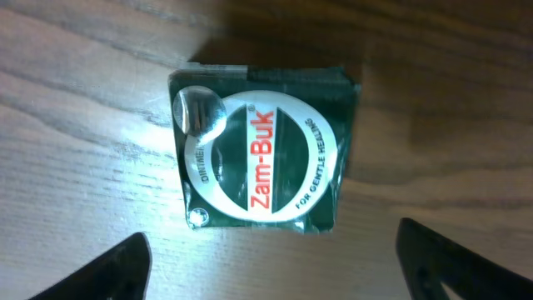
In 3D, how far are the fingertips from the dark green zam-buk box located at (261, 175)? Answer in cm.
About 2.5 cm.

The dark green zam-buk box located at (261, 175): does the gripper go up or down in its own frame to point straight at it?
Up.

